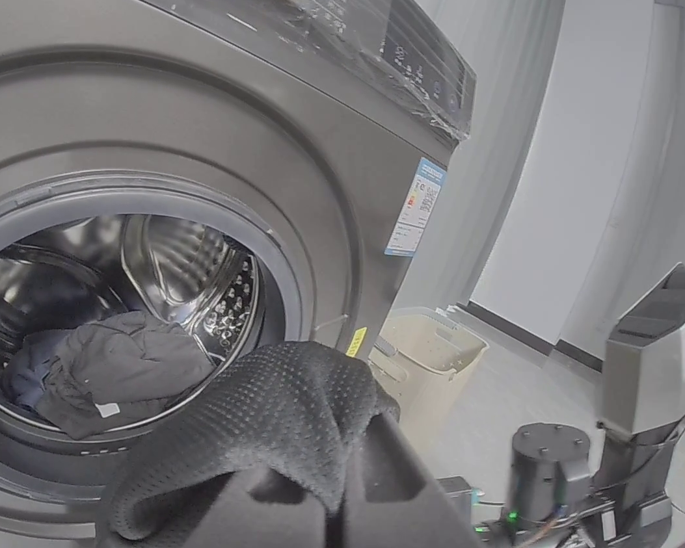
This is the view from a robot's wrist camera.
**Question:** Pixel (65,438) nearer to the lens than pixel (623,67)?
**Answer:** yes

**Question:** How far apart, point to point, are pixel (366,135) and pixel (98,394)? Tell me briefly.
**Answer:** approx 38.2 centimetres

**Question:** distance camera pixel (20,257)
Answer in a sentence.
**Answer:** Its depth is about 35.4 centimetres.

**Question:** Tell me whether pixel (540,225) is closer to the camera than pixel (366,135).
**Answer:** no

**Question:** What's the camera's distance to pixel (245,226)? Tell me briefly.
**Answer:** Around 23.0 centimetres.

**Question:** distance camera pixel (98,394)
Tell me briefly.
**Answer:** Maybe 31.4 centimetres.

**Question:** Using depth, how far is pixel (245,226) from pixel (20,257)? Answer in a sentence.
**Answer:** That's roughly 39.6 centimetres.

